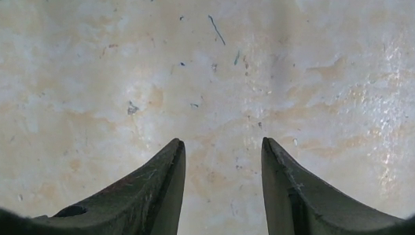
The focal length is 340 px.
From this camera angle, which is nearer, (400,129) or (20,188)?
(400,129)

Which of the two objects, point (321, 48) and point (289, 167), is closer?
point (289, 167)

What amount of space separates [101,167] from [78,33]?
0.399ft

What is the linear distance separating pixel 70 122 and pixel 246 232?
18.6cm

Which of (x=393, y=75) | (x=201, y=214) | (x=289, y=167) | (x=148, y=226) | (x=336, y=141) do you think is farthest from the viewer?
(x=201, y=214)

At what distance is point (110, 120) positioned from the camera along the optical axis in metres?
0.305

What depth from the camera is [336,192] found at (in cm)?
8.8

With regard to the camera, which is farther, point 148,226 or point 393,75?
point 393,75

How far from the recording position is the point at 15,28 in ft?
1.011

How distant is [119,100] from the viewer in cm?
29.6

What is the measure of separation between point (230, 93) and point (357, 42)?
0.326 feet

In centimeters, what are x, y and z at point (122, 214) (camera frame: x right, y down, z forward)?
(-1.7, 2.0, 7.1)

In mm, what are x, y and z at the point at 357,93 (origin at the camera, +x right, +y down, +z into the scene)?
(106, -17, 233)

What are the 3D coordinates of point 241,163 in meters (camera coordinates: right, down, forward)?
(0.028, 0.037, 0.278)

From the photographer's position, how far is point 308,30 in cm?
23.2

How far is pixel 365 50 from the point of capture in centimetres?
22.4

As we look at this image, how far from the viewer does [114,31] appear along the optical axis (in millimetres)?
279

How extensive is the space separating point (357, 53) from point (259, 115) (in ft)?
0.276

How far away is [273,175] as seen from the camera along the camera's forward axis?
0.348 feet

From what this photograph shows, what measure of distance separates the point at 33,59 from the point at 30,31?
0.025 m

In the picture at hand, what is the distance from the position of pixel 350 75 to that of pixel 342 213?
18.3 centimetres

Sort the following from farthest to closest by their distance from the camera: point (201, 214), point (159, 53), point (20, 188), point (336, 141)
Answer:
point (20, 188)
point (201, 214)
point (159, 53)
point (336, 141)

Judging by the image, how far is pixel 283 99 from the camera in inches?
9.91
